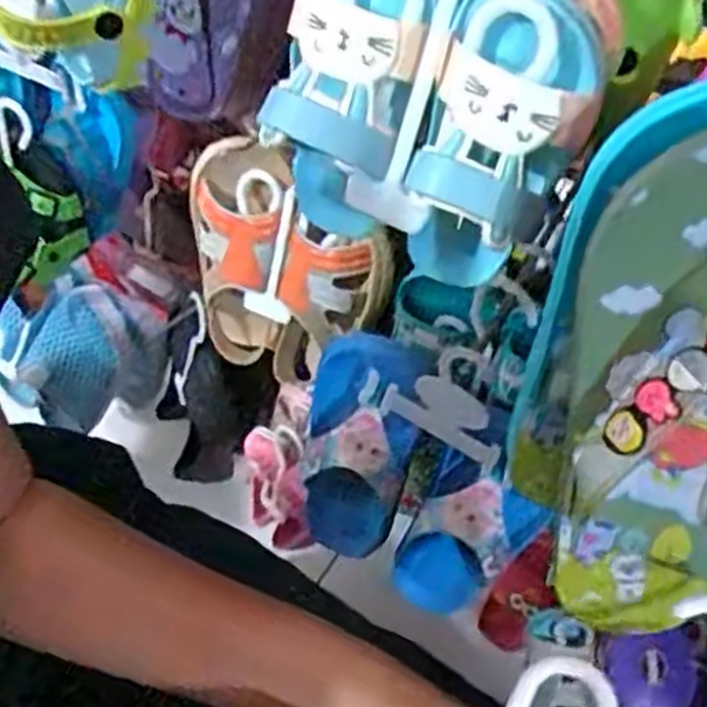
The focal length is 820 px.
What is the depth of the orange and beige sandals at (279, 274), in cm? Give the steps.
Edge pixels: (281, 149), (281, 382)
Physical size ≈ 18.3 cm
Apparent size = 382 - 149 = 233 px
Depth = focal length × physical size / apparent size = 820 × 18.3 / 233 = 64.4 cm
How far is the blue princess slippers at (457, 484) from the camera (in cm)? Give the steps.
Edge pixels: (425, 348), (425, 611)
Physical size ≈ 18.2 cm
Apparent size = 611 - 348 = 263 px
Depth = focal length × physical size / apparent size = 820 × 18.2 / 263 = 56.7 cm
